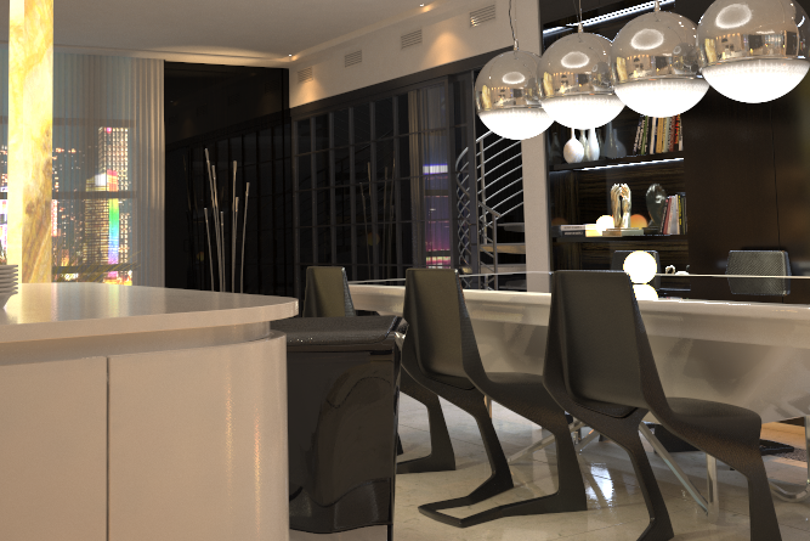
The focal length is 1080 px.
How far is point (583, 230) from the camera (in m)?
6.753
